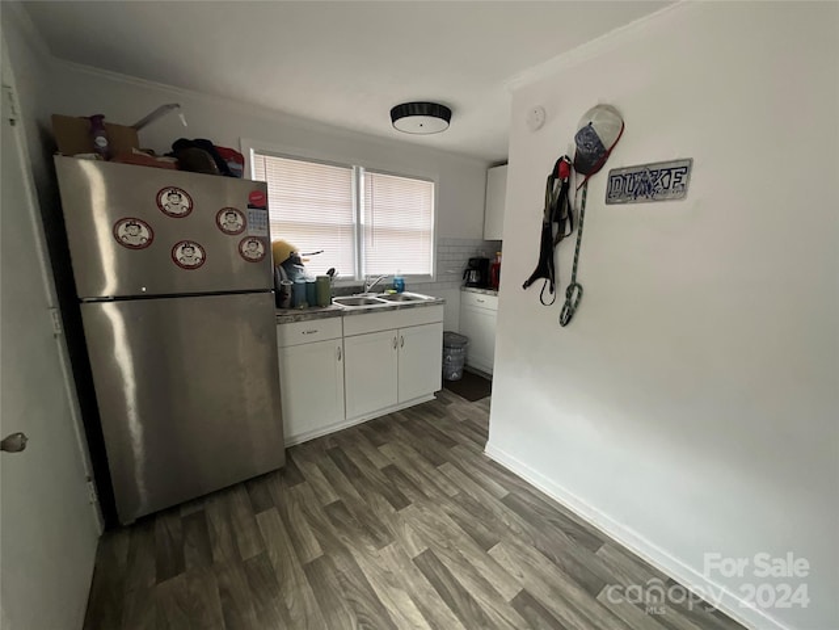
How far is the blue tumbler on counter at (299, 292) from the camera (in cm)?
227.9
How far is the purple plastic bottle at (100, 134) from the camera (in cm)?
147.0
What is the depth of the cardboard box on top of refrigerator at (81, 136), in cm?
145.8
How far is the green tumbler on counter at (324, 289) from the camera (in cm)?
234.4
